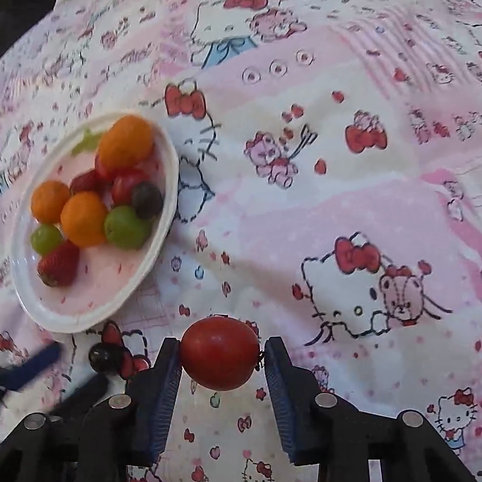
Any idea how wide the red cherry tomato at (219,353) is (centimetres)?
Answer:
That'd be about 3.2 cm.
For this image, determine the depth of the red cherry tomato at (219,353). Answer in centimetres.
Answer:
Roughly 10.8 cm from the viewpoint.
